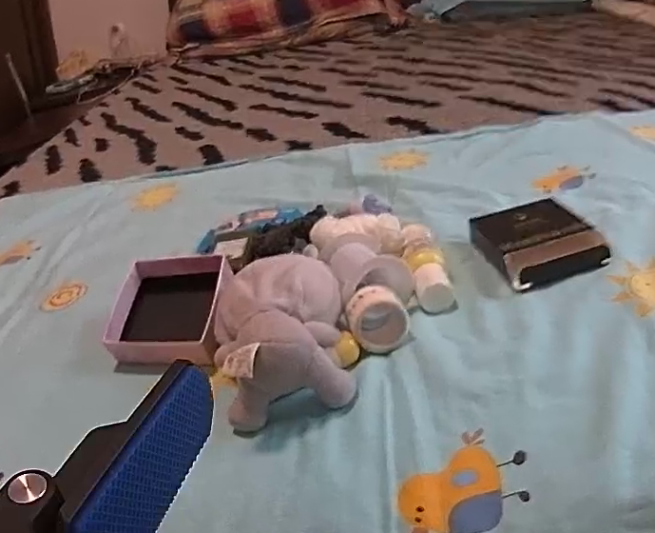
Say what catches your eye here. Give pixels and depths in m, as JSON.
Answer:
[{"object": "small bottle", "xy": [433, 278], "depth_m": 0.365}, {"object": "white roll", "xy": [380, 321], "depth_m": 0.334}, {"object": "pink box", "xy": [166, 311], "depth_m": 0.390}]

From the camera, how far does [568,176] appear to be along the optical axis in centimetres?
50.9

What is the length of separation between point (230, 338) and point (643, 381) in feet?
0.724

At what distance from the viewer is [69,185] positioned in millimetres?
780

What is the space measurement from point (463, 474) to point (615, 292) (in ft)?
0.518

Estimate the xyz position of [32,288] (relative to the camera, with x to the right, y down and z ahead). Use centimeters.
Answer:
(-27.9, 2.7, 50.2)

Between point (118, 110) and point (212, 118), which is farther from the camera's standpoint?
point (118, 110)

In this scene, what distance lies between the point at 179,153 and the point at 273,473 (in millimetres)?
633

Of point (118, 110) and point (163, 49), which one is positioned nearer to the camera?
point (118, 110)

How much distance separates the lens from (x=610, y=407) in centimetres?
25.6

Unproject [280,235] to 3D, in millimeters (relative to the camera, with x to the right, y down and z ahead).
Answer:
(-35, -23, 438)

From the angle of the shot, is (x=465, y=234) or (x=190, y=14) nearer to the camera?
(x=465, y=234)

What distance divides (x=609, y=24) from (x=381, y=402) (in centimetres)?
145.6

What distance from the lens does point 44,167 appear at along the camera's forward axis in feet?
2.976

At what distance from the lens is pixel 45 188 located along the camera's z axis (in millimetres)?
786

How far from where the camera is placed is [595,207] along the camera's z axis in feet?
1.442

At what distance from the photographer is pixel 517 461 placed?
0.250 meters

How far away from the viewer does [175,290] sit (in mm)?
402
